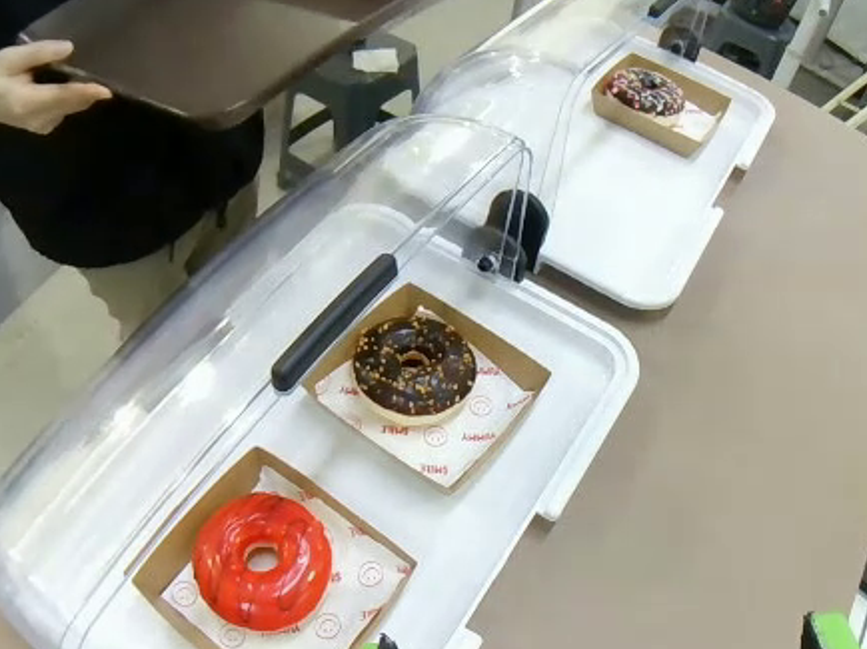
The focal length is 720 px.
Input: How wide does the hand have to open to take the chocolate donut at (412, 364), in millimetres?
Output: Around 91 millimetres across.
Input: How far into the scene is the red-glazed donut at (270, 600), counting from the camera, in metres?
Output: It's roughly 0.420 metres from the lens.
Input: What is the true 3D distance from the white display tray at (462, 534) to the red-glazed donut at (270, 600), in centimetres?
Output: About 14.3 centimetres apart.
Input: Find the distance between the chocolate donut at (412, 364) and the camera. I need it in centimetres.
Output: The camera is 52.8 centimetres from the chocolate donut at (412, 364).
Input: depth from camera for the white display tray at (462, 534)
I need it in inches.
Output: I'd estimate 19.7 inches.
